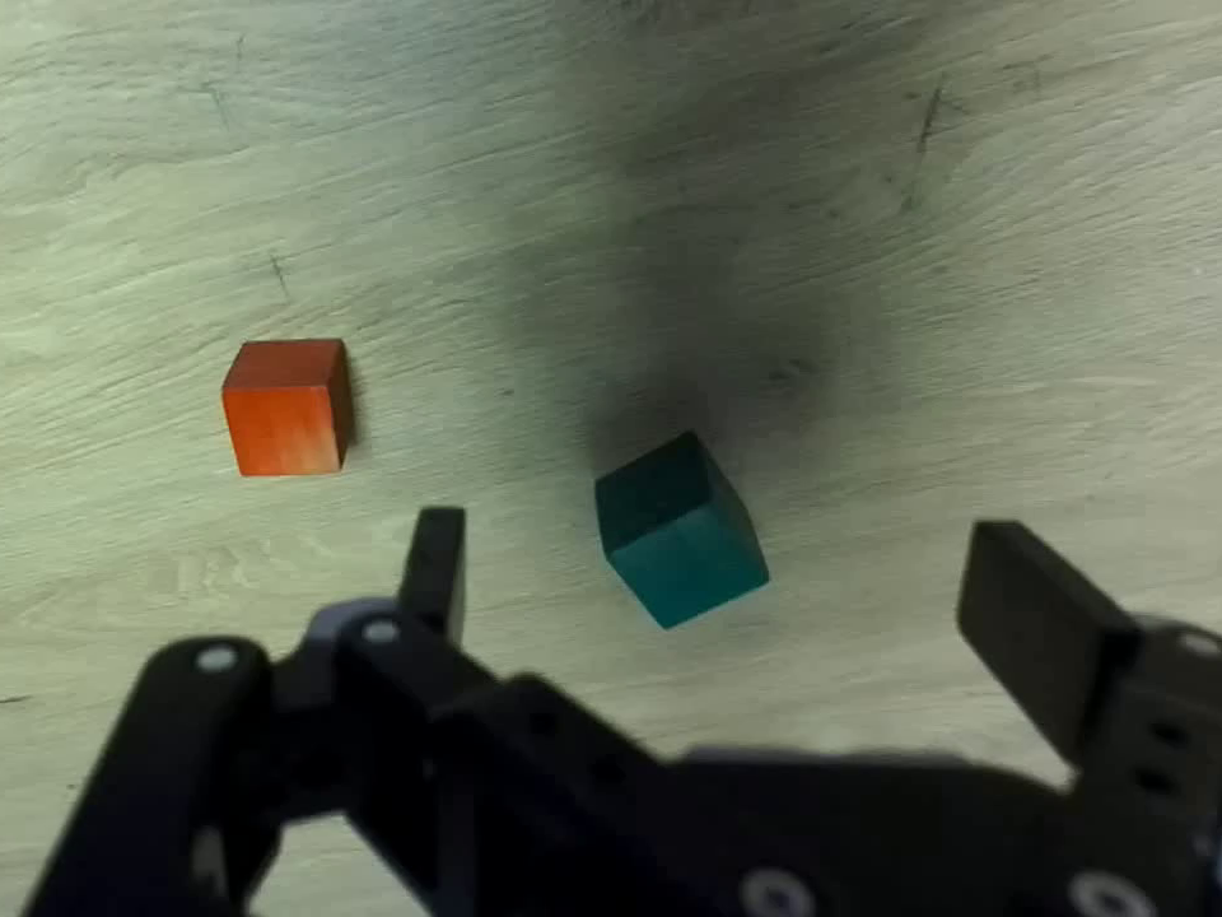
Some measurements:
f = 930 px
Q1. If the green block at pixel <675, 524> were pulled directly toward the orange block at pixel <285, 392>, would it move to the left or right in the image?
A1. left

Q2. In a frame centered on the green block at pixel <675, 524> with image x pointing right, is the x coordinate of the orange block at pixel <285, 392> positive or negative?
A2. negative

